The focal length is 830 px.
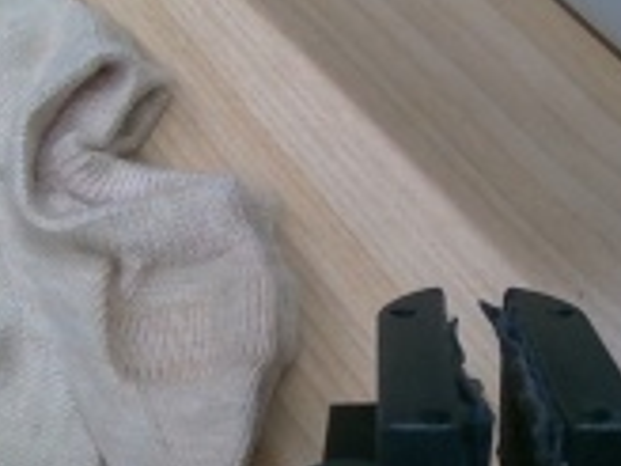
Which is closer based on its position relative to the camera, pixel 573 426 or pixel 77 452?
pixel 573 426

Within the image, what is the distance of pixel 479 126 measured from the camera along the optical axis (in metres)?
0.161

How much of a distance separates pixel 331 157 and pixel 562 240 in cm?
4.7

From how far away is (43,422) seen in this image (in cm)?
15.3

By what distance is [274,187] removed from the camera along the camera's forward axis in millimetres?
162

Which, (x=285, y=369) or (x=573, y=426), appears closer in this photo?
(x=573, y=426)

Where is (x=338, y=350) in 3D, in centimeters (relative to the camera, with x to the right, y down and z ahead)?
(0.6, 2.2, 15.0)

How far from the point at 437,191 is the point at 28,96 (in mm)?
85

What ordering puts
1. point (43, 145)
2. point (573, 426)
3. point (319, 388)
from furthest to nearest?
1. point (43, 145)
2. point (319, 388)
3. point (573, 426)

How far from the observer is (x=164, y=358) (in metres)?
0.154

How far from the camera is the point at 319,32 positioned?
17.2 centimetres

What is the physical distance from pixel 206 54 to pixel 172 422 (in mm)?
74

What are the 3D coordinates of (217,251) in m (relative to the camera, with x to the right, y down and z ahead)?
(-0.017, 0.004, 0.159)

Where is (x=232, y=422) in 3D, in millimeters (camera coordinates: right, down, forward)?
(-14, 34, 148)

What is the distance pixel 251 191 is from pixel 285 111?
0.058ft

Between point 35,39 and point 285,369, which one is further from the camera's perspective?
point 35,39

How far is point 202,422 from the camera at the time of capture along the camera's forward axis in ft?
0.489

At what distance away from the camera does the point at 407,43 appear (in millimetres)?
169

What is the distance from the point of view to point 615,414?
6.3 cm

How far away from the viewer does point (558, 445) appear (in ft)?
0.208

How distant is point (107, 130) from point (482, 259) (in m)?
0.078

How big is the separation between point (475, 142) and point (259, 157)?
0.138ft

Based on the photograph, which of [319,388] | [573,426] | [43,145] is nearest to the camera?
[573,426]
